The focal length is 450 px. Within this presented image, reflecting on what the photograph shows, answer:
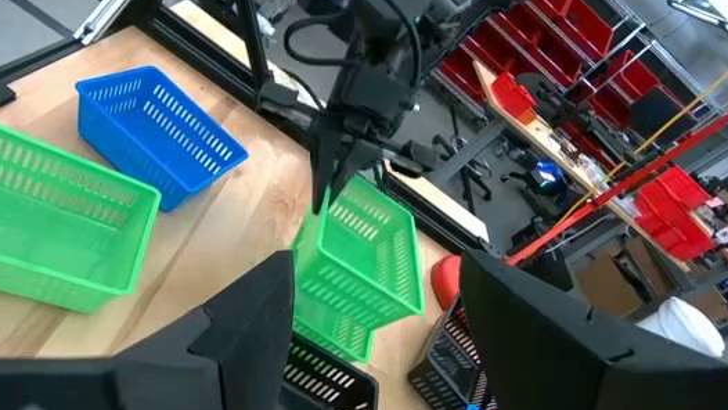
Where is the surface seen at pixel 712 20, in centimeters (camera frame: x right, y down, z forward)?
(313.9, -167.7, 417.5)

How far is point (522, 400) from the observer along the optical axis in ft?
0.265

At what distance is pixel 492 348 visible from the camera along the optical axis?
9.1 centimetres

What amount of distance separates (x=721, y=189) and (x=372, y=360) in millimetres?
3805

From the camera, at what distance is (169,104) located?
1.610ft

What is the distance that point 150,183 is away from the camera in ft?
1.376

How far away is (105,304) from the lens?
1.033 ft

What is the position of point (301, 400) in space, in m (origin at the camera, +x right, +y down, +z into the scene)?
(-0.058, 0.177, 0.408)

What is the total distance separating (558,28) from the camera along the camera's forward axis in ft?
11.790

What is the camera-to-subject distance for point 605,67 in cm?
378.7

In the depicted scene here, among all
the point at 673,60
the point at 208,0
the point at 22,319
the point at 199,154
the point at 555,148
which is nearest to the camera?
the point at 22,319

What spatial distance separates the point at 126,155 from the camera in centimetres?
41.1

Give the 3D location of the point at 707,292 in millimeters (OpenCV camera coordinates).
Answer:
(2263, 577, 3107)

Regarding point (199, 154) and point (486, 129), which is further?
point (486, 129)

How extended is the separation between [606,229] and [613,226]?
0.043m

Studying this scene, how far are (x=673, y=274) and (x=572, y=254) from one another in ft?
2.104

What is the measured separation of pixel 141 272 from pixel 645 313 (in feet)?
11.590

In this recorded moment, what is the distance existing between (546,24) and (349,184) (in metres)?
3.680

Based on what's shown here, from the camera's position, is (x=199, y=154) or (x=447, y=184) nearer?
(x=199, y=154)

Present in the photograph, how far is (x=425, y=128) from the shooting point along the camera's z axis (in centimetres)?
368.7

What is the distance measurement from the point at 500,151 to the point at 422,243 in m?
4.116

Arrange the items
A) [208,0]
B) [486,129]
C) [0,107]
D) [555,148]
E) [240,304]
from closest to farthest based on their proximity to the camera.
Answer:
[240,304] < [0,107] < [208,0] < [555,148] < [486,129]

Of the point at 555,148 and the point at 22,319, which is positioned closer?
the point at 22,319
